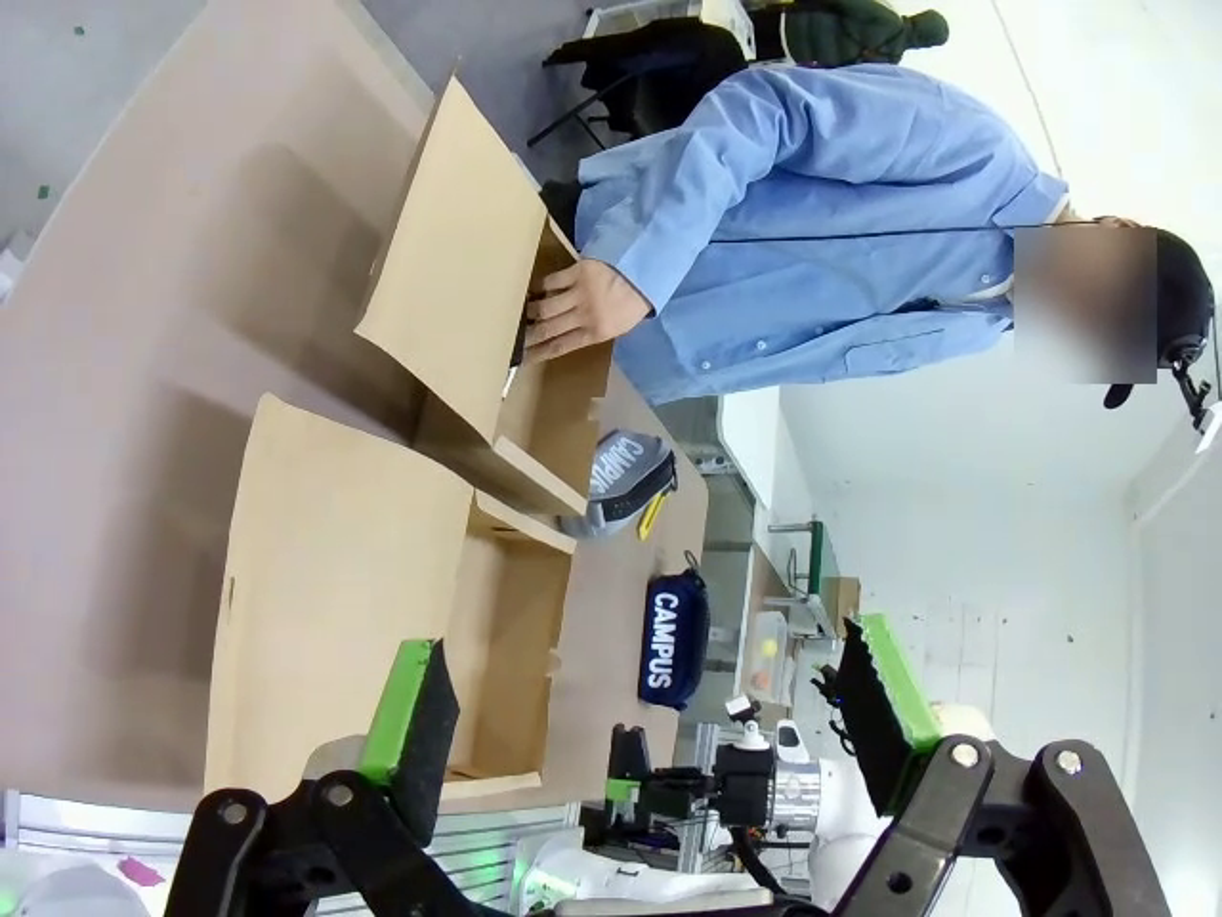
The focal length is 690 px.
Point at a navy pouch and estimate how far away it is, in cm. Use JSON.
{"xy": [669, 640], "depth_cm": 107.9}
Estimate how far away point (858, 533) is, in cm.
354.3
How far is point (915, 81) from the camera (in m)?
0.689
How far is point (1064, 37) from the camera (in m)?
1.716
